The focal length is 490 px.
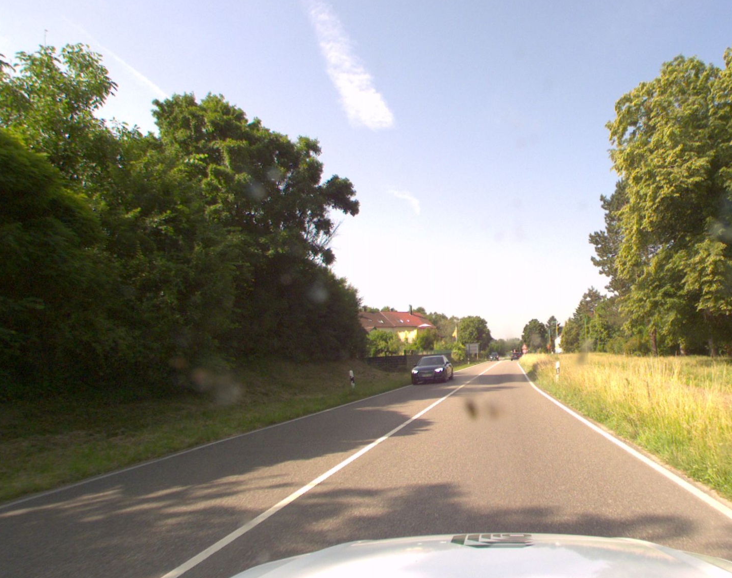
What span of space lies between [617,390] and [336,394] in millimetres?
13885

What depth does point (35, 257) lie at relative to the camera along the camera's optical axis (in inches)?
469

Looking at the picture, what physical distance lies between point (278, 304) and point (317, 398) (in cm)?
646

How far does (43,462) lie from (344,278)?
27164 millimetres

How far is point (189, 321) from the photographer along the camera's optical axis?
16.3 meters

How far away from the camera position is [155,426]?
1259cm

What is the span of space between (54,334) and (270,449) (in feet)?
25.8

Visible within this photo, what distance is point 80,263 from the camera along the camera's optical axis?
1225cm

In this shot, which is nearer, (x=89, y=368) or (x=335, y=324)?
(x=89, y=368)

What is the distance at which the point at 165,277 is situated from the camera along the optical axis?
15.4 m

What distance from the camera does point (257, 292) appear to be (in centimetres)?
2571

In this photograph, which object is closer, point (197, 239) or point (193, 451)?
point (193, 451)

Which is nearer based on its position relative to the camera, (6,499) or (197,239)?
(6,499)

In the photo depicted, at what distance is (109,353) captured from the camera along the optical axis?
14388mm

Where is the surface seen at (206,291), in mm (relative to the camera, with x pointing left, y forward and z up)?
(4411, 16097, -172)

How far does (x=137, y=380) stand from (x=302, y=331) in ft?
41.2

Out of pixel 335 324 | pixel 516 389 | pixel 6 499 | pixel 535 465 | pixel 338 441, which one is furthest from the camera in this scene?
pixel 335 324

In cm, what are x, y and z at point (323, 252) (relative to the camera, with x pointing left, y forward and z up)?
(175, 2539, 168)

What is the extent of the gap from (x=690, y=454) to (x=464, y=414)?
624cm

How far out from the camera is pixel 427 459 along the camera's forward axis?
22.5ft

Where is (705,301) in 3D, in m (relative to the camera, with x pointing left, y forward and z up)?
(-17.58, 22.35, -0.43)

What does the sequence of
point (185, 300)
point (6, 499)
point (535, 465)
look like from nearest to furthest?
point (535, 465), point (6, 499), point (185, 300)

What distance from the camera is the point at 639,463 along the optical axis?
560cm
